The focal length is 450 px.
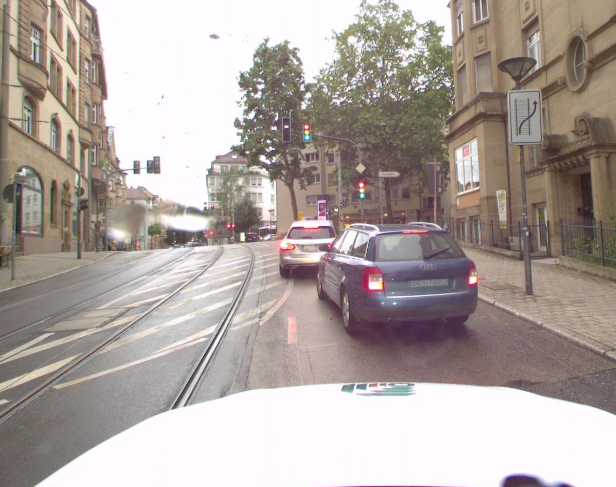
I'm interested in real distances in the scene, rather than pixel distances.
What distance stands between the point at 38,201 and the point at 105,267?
8.96 m

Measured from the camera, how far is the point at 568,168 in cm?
1304

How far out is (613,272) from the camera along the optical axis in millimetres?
8318

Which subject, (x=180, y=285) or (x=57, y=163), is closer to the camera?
(x=180, y=285)

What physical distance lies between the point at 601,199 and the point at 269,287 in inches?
348

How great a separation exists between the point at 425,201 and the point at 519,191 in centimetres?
4187

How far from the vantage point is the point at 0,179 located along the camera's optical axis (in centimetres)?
1972

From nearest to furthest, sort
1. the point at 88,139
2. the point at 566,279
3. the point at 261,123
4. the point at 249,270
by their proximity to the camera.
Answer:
the point at 566,279 → the point at 249,270 → the point at 88,139 → the point at 261,123

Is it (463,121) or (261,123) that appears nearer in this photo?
(463,121)

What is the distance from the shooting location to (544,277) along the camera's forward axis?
30.2ft

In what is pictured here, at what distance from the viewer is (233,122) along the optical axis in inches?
2212

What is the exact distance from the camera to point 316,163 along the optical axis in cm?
6397

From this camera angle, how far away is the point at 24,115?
2377 cm

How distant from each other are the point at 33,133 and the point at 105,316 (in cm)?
2021

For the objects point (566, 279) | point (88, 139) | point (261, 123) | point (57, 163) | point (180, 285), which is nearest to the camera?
point (566, 279)

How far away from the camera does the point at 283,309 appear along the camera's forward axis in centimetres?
796

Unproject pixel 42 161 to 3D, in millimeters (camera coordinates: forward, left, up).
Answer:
(25587, 13504, 4349)

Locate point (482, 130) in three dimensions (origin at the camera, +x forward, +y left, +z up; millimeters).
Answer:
(16990, -7077, 4490)

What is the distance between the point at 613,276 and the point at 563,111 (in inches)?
279

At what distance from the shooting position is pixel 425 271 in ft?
17.8

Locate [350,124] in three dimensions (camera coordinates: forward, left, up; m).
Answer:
(47.61, -4.95, 12.68)

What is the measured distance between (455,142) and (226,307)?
15546mm
